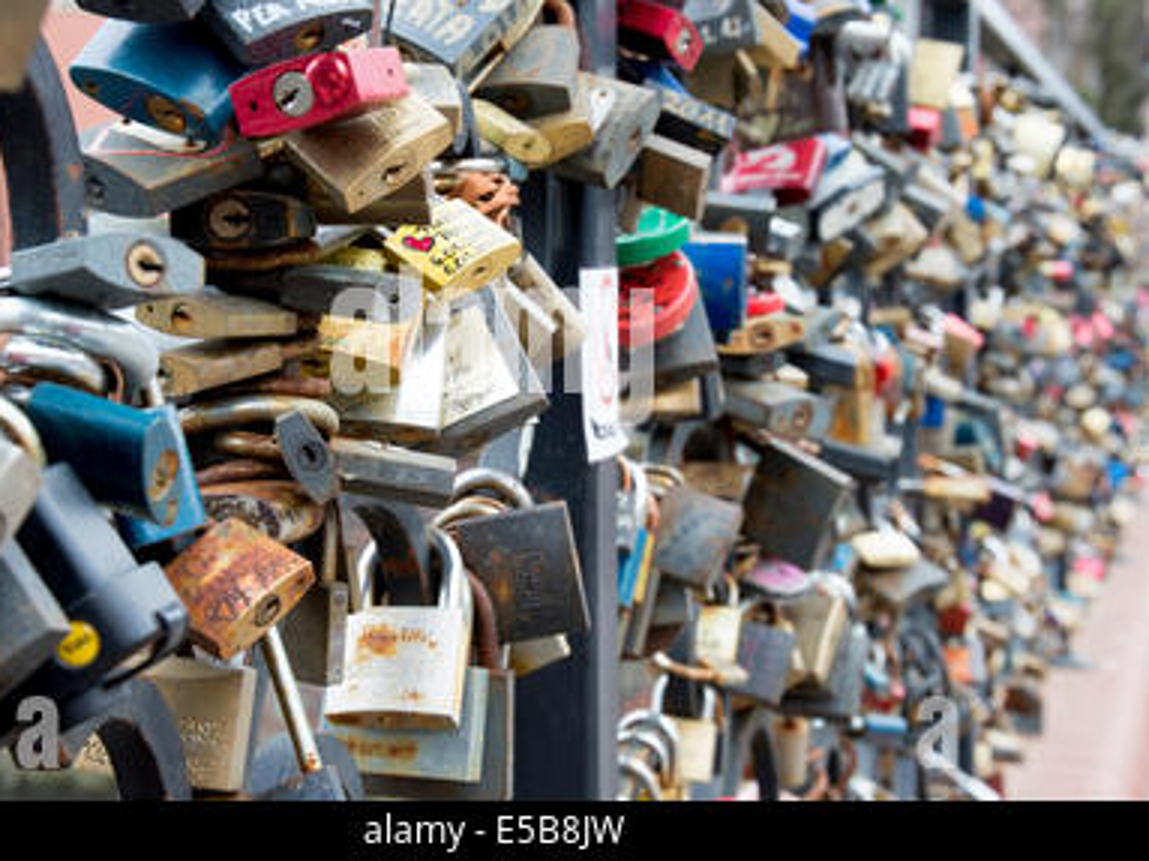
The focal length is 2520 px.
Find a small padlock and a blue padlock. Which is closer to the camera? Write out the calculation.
Small padlock: pixel (406, 658), depth ≈ 74.4 cm
Blue padlock: pixel (160, 76), depth ≈ 63.8 cm
Depths: 63.8 < 74.4
Closer: blue padlock
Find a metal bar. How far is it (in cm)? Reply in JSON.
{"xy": [562, 472], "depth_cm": 90.5}
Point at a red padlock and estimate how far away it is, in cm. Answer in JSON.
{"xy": [316, 91], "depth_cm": 64.9}
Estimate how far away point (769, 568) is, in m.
1.144
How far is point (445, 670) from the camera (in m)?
0.739
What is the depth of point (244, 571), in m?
0.610
